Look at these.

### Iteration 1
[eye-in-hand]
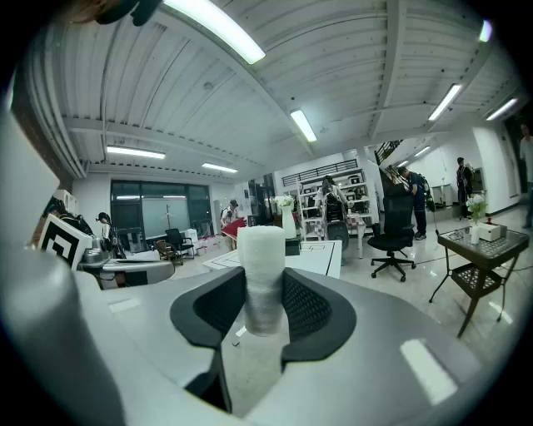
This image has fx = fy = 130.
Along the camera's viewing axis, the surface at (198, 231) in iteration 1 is 4.43 m out.
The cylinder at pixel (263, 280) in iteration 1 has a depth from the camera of 0.08 m.

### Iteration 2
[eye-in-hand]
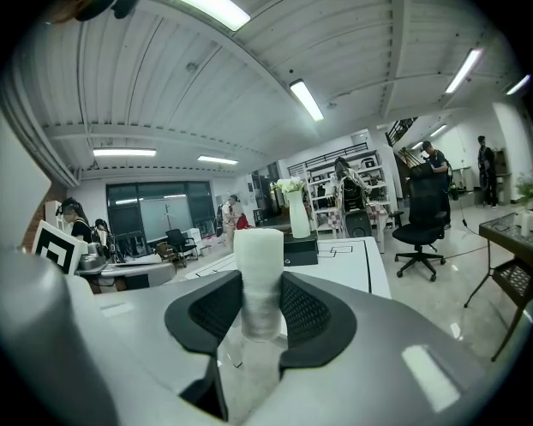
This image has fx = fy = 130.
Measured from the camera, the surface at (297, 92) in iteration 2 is 1.39 m away.
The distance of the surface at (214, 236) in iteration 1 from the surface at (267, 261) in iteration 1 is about 4.67 m.

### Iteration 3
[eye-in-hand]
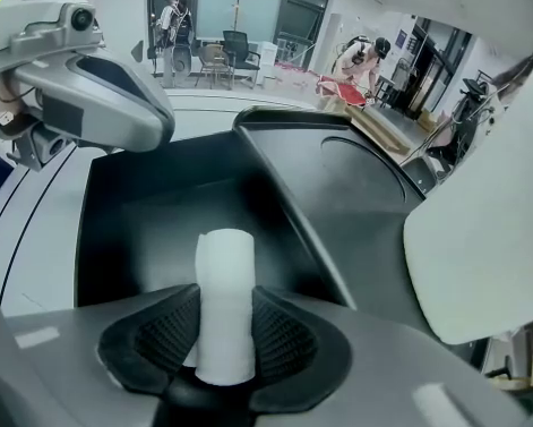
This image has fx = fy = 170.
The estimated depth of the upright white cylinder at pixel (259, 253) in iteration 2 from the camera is 0.08 m.

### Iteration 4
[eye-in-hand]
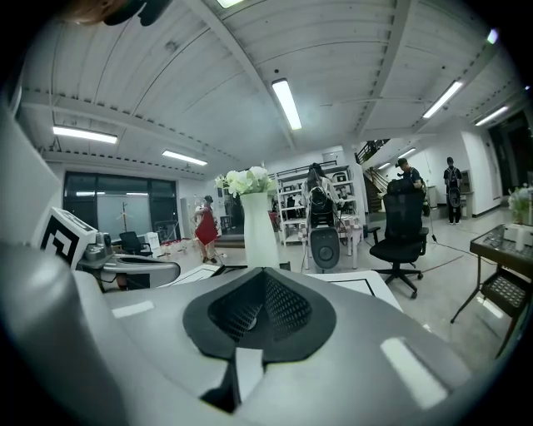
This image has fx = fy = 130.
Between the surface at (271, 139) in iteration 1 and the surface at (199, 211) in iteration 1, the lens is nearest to the surface at (271, 139) in iteration 1.
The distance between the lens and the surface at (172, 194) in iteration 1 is 3.90 m.
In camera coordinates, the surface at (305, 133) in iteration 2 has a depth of 3.32 m.
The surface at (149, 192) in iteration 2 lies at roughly 3.22 m from the camera.
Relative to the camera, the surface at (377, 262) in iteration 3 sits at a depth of 0.08 m.
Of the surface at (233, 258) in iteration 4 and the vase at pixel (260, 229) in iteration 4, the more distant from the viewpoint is the surface at (233, 258) in iteration 4.
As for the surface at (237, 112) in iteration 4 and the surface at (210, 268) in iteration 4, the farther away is the surface at (237, 112) in iteration 4.
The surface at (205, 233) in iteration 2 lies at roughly 4.44 m from the camera.
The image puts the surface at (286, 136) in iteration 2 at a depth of 3.37 m.
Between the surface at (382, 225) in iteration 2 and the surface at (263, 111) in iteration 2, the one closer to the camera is the surface at (382, 225) in iteration 2.
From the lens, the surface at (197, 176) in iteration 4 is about 4.53 m away.
